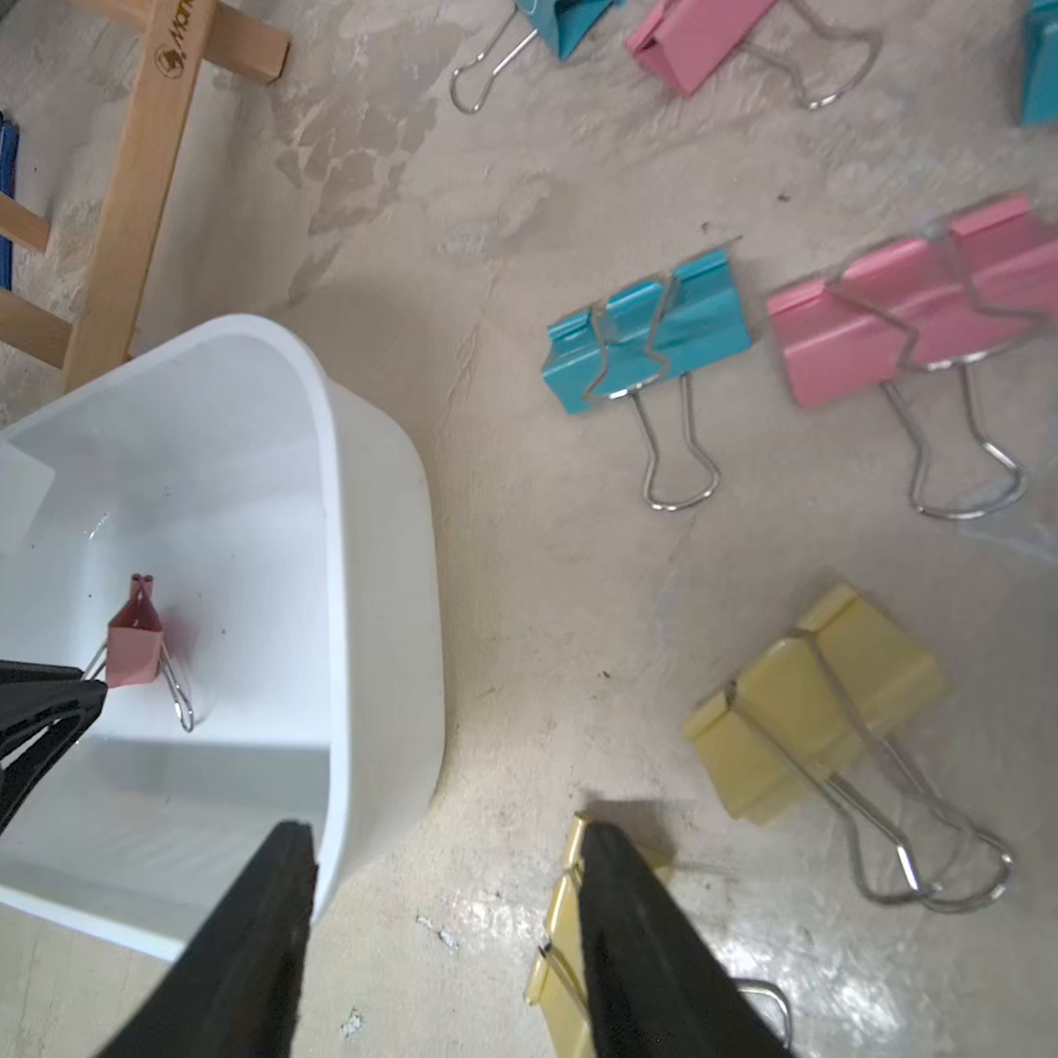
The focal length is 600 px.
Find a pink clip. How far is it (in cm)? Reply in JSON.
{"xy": [969, 292], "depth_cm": 12.1}
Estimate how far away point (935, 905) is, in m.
0.128
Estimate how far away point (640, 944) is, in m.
0.070
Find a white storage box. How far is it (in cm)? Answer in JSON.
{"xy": [240, 482], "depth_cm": 26.2}
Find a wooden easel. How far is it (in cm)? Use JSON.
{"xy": [199, 38], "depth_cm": 23.3}
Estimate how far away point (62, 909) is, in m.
0.186
